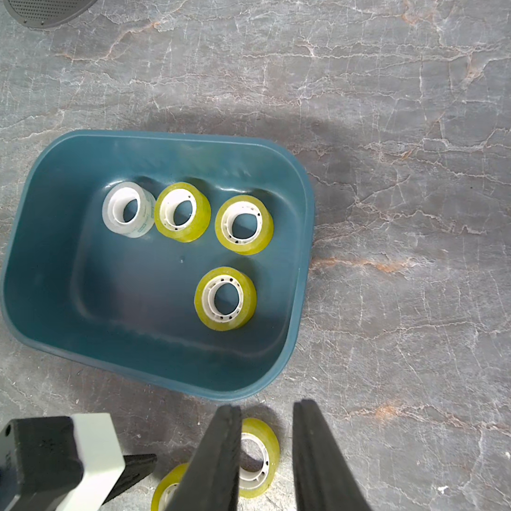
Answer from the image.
Input: will need to grip the yellow roll at pixel (243,203), how wide is it
Output: 2.0 inches
Input: Is the tape roll at pixel (225,275)'s width under 3.7 inches? Return a boolean.
Output: True
Input: What's the depth to the yellow roll at pixel (243,203)?
Output: 10.5 inches
